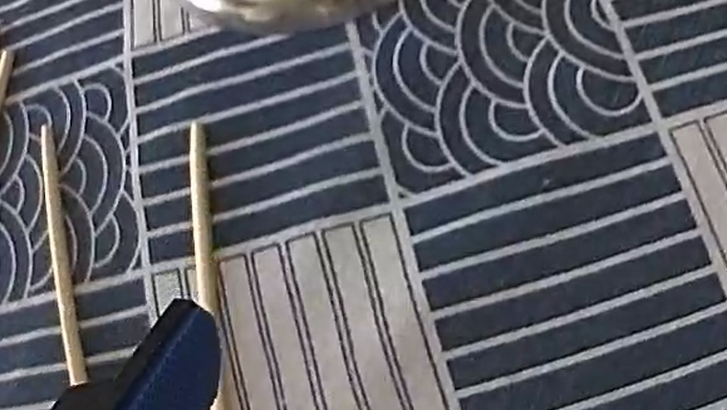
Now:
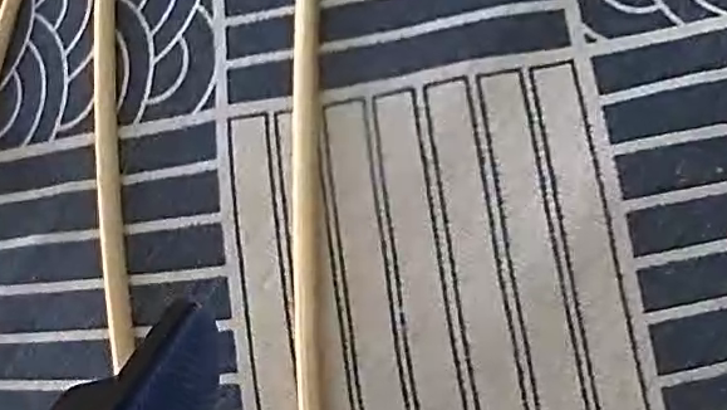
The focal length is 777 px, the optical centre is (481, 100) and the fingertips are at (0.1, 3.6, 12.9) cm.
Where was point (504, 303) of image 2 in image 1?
[353, 392]
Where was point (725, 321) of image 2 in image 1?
[516, 391]
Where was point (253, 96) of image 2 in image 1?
[167, 257]
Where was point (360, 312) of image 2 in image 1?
[256, 407]
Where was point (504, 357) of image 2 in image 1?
out of view
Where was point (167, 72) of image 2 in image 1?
[105, 243]
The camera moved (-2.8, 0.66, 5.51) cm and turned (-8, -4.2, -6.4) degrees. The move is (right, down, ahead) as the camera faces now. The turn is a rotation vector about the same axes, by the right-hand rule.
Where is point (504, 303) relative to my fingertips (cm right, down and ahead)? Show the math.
Same point in image 1: (353, 392)
Lens distortion: too large to triangulate
Estimated depth ≈ 13.4 cm
Right of the camera = (x - centre x) · depth / focal length = (504 - 481) · 13.4 / 777 = 0.4 cm
Down from the camera = (y - centre y) · depth / focal length = (303 - 100) · 13.4 / 777 = 3.5 cm
From the fingertips = (right, down, depth) - fingertips = (0.4, 3.5, 13.4) - (0.1, 3.6, 12.9) = (0.3, -0.1, 0.5) cm
Would the fingertips close on that exact spot? yes
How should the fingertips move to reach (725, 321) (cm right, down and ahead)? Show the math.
Same point in image 1: (516, 391)
Lens distortion: too large to triangulate
Estimated depth ≈ 12.8 cm
Right of the camera ≈ 4.3 cm
Down from the camera ≈ 3.9 cm
From the fingertips = (right, down, depth) - fingertips = (4.3, 3.9, 12.8) - (0.1, 3.6, 12.9) = (4.2, 0.3, -0.1) cm
Would the fingertips close on that exact spot? maybe
